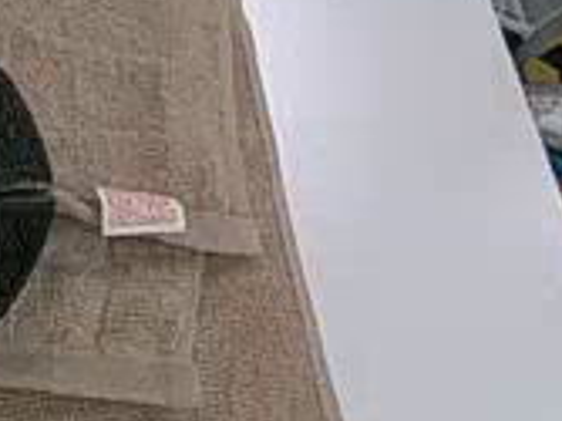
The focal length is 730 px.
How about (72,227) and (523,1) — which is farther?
(523,1)

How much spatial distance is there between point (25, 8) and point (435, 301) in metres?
0.215

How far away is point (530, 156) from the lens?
435 mm

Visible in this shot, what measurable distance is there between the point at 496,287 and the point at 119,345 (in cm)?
20.9

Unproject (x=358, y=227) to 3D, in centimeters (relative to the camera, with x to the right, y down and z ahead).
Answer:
(3.5, 0.7, 33.0)

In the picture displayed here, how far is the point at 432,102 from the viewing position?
0.400 m

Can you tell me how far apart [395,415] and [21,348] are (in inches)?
6.06

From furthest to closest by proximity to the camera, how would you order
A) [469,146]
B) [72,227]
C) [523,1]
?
[523,1] → [469,146] → [72,227]

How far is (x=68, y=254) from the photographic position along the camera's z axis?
0.775ft

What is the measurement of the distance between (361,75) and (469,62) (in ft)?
0.324

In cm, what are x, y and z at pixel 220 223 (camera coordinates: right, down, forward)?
(-2.2, 0.5, 27.1)

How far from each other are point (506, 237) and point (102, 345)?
239 mm

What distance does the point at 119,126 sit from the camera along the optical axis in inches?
10.21

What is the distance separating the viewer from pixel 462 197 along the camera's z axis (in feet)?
1.254

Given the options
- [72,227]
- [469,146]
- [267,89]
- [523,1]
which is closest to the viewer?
[72,227]

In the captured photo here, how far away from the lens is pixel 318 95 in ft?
1.142

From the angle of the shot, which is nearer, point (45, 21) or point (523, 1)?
point (45, 21)

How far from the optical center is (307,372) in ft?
0.898

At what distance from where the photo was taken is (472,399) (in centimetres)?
33.0

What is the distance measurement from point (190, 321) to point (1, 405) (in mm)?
65

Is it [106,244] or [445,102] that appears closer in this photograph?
[106,244]

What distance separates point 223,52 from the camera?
0.995 ft

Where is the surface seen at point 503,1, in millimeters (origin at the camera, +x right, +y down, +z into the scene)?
(674, -635, 2182)
